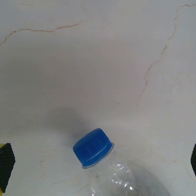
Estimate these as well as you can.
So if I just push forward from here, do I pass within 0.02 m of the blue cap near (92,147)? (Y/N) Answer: N
